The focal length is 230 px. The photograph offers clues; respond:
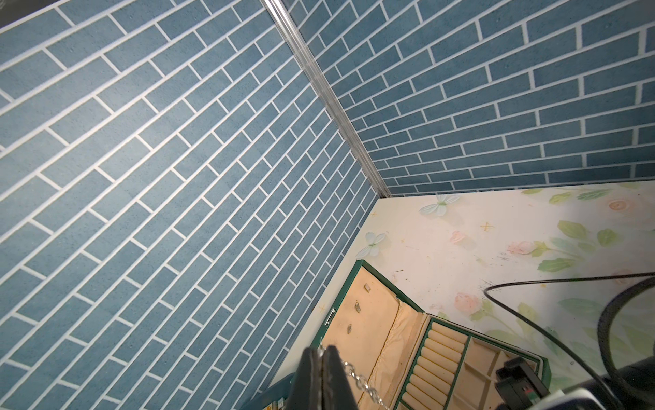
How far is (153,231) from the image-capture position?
477 millimetres

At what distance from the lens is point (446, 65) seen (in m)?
0.501

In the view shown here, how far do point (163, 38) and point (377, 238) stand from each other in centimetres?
72.0

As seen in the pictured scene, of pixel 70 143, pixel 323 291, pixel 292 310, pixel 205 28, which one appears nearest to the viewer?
pixel 70 143

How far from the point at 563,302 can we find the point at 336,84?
0.702 meters

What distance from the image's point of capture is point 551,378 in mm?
345

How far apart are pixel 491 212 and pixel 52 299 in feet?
3.008

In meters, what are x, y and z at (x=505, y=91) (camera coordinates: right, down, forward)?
(0.385, -0.250, 0.477)

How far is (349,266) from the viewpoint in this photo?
75.2 centimetres

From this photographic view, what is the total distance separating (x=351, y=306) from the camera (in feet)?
1.376

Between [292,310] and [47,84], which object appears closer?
[47,84]

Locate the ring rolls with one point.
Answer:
(435,368)

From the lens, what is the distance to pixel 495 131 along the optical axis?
54.4 cm

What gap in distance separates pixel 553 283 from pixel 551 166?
276 millimetres

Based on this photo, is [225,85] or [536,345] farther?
[225,85]

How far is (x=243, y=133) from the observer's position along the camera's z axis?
1.923 feet

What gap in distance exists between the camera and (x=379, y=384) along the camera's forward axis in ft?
1.300

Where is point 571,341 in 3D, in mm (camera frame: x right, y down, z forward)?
(394, 176, 356)
